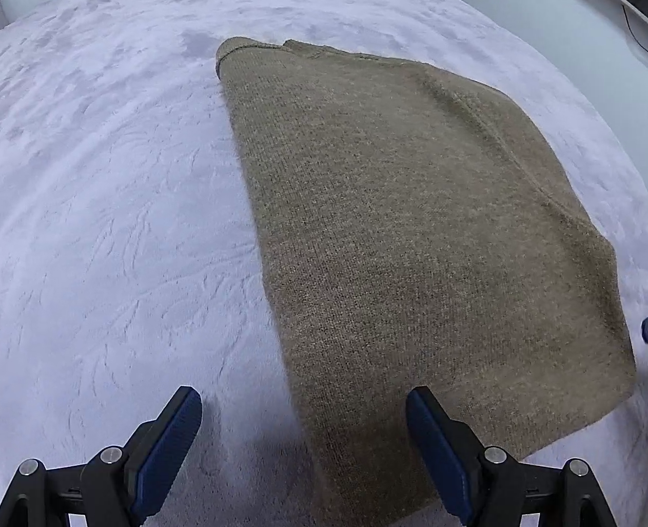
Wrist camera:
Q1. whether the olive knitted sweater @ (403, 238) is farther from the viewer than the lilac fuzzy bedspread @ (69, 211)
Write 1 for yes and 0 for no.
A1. 0

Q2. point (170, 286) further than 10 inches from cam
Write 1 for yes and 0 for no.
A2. 0

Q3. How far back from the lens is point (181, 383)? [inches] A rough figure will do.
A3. 5 inches

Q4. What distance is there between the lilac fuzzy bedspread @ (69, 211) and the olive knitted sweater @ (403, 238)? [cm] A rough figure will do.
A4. 22 centimetres

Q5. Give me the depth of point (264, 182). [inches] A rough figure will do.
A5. 6 inches

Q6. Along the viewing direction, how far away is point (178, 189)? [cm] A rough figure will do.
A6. 18 centimetres

